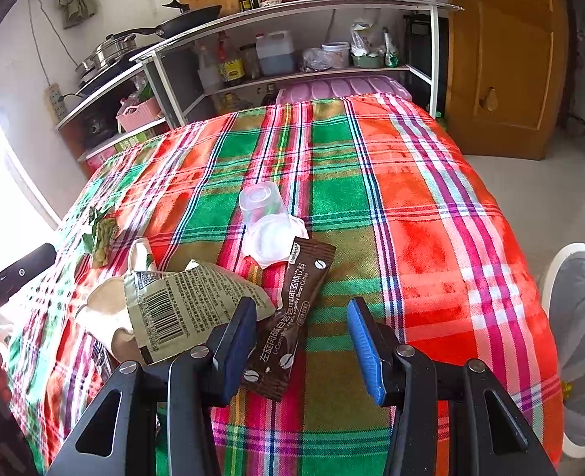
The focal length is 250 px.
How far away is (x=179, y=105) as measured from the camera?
814mm

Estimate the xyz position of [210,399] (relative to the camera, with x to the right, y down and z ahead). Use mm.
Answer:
(-25, 48, 60)

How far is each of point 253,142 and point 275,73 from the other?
36.23 inches

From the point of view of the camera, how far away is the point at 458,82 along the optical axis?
27.90 inches

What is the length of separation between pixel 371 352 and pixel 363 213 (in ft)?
0.364

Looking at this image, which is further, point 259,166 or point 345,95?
point 345,95

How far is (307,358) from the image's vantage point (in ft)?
0.380

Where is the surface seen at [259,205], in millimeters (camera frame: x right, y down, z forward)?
(-18, -18, 136)

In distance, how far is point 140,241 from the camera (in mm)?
167

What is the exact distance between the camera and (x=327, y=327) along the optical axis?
0.407 ft

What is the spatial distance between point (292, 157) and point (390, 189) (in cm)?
10.3

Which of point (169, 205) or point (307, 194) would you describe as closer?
point (307, 194)

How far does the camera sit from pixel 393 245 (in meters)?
0.146

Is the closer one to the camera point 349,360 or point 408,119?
point 349,360

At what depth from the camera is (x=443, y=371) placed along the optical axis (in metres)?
0.065

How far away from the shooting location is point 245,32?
32.69 inches

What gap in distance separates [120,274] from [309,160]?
20.0cm
